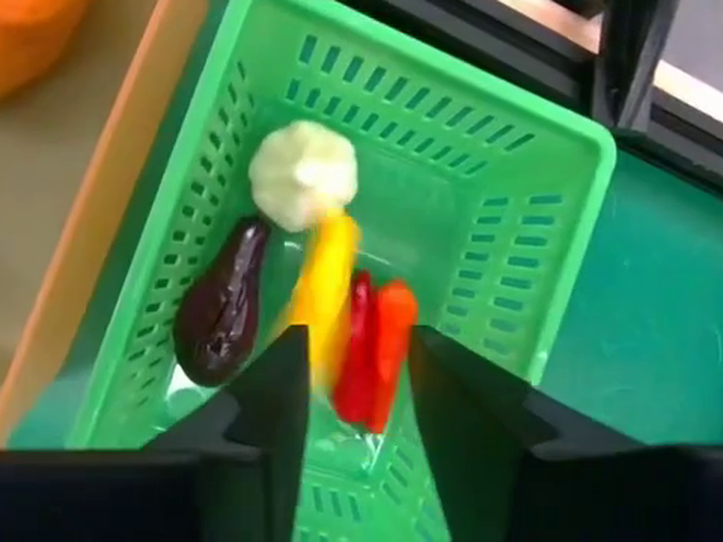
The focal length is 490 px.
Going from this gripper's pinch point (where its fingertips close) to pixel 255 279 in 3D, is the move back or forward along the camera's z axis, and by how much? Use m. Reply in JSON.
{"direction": "forward", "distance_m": 0.051}

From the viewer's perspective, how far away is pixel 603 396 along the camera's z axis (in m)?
0.215

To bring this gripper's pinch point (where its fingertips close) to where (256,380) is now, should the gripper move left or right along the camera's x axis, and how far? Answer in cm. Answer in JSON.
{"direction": "left", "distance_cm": 1.9}

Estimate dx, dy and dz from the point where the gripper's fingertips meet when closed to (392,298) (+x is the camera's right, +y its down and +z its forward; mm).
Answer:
(8, -8, 62)

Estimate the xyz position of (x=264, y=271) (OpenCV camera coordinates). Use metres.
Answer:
(-0.035, 0.000, 0.174)

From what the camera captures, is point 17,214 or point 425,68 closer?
point 425,68

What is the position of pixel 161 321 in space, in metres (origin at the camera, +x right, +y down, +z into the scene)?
(-0.059, 0.015, 0.141)

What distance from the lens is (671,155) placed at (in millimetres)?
204

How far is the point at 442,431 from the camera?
0.303 ft

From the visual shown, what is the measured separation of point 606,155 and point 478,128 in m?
0.037

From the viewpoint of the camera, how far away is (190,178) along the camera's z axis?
0.393 feet

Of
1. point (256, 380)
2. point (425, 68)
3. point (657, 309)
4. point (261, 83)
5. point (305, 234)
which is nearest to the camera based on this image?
point (256, 380)

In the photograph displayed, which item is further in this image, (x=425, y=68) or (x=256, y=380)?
(x=425, y=68)

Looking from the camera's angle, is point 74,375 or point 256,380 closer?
point 256,380

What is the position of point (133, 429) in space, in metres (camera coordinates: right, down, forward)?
(-0.071, 0.050, 0.147)

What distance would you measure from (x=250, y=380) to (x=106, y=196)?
0.242 ft

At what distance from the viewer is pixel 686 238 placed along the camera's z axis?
221 millimetres

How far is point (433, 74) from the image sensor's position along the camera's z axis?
0.438 ft

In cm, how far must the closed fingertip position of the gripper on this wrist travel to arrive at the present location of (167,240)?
5.7

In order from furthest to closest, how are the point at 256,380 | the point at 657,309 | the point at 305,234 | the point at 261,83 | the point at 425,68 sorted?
1. the point at 657,309
2. the point at 305,234
3. the point at 261,83
4. the point at 425,68
5. the point at 256,380

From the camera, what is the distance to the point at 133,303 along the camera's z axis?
113 millimetres

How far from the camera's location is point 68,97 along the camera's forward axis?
15.7 cm

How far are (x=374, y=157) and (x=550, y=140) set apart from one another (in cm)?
6.1

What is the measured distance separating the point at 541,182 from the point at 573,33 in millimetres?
69

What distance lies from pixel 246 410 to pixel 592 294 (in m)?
0.183

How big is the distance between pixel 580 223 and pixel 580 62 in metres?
0.079

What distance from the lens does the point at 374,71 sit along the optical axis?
0.141 meters
